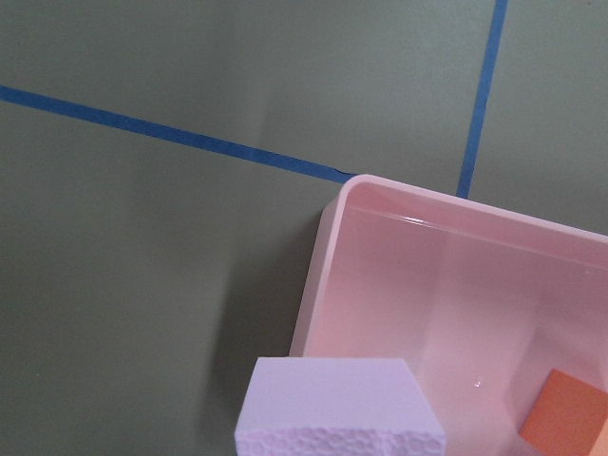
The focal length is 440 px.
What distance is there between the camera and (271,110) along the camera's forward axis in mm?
323

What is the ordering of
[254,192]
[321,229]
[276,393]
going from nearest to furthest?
[276,393] → [321,229] → [254,192]

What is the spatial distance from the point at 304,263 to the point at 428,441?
20.7 centimetres

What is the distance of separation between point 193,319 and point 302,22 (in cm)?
23.2

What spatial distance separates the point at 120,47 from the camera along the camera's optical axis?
1.022 ft

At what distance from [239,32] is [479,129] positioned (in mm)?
194

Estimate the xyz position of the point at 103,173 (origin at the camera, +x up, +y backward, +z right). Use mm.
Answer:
(40, -311, -142)

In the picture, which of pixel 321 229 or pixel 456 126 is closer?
pixel 321 229

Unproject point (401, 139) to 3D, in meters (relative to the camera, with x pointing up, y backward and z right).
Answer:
(0.069, -0.333, 0.074)

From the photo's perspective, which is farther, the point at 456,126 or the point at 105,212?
the point at 456,126

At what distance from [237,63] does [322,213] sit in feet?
0.411

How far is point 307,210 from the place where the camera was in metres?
0.326

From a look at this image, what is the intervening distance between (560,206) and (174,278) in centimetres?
30.2

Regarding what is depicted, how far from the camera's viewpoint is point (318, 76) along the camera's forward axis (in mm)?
326

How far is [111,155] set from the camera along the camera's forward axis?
0.312 meters

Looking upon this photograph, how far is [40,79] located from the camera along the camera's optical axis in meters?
0.306

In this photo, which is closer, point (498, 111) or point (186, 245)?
point (186, 245)

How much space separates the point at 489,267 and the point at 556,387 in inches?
4.11

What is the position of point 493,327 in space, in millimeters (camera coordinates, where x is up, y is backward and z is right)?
(-75, -341, 146)

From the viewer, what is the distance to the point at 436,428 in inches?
4.99

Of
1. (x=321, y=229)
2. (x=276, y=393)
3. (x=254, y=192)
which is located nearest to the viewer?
(x=276, y=393)

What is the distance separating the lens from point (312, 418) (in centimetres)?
13.2

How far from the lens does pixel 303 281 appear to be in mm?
326
